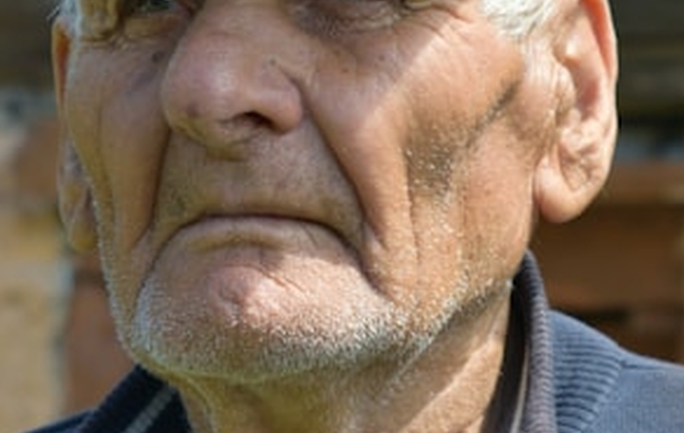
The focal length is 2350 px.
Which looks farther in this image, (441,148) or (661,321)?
(661,321)

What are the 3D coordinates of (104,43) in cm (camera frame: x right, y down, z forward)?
(-22, -16, 216)

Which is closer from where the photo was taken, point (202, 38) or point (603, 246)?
point (202, 38)

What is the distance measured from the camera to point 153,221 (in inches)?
82.3

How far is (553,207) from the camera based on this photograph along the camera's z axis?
7.21 feet

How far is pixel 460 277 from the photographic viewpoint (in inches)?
82.1

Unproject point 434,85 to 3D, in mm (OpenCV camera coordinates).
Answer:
(81, -114, 2043)

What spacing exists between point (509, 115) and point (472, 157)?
6 cm

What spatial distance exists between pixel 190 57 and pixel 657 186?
3140mm

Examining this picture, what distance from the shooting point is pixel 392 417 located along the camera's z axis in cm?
213

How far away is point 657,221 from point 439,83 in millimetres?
3273

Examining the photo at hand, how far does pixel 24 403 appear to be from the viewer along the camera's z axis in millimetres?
5289

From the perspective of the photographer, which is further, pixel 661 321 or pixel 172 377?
pixel 661 321

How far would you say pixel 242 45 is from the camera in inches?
79.4

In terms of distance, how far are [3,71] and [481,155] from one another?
11.1 ft

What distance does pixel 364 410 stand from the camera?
2.12 m

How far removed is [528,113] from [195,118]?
321 millimetres

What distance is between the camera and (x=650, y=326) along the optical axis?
5281 millimetres

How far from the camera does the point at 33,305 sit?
17.4ft

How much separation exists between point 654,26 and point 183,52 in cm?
315

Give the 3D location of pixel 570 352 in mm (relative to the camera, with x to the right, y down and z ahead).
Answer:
(213, 127, 2196)
